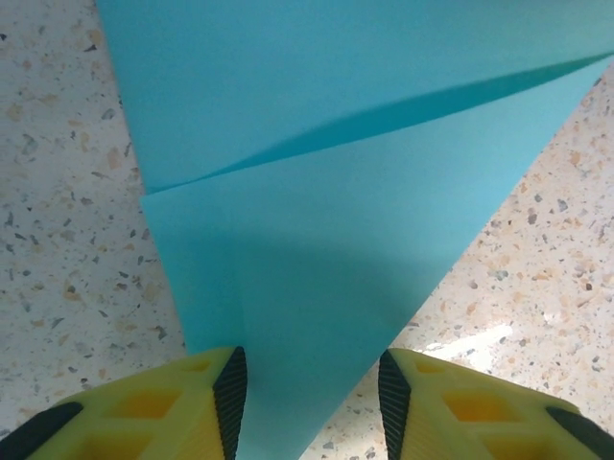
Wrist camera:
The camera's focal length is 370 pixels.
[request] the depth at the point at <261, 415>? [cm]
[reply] 10.3
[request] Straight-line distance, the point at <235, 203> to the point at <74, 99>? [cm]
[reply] 4.9
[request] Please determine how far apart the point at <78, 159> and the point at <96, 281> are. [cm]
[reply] 3.2
